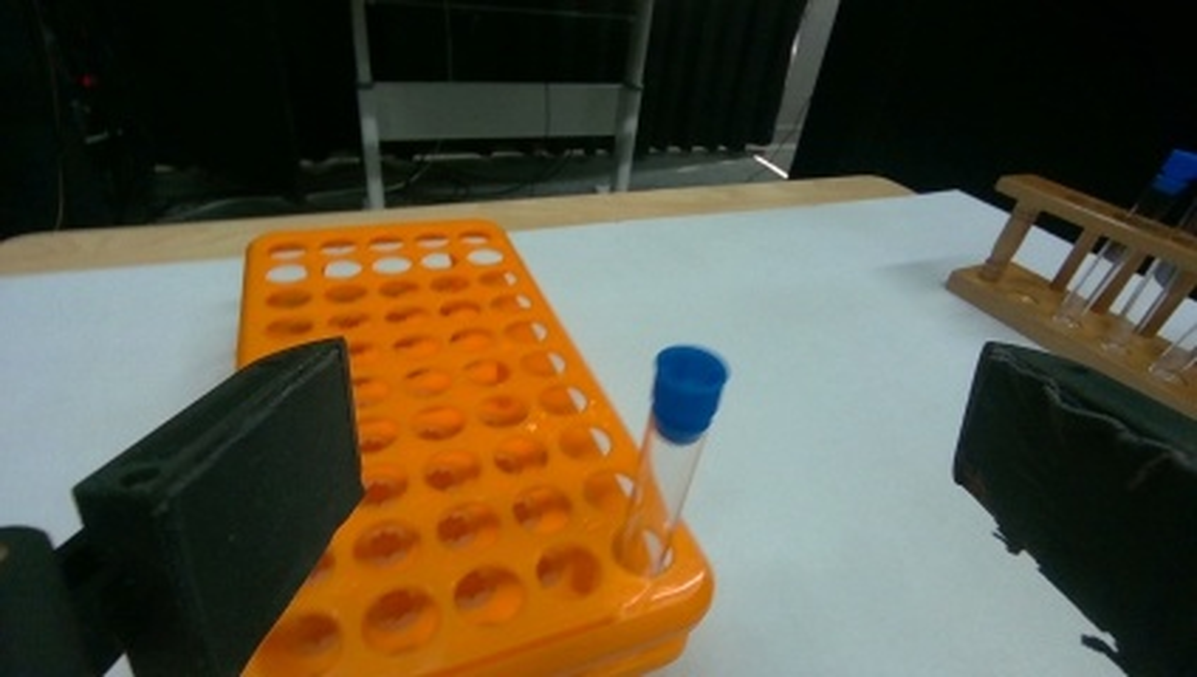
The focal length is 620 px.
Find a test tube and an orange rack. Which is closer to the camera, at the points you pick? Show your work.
Test tube: at (693, 373), depth ≈ 14.0 cm
Orange rack: at (467, 585), depth ≈ 16.5 cm
Comparison: 14.0 < 16.5
Answer: test tube
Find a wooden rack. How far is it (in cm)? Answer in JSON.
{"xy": [1012, 291], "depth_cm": 42.2}
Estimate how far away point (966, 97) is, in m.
1.16
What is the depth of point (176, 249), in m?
0.40
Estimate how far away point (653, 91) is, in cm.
230.5
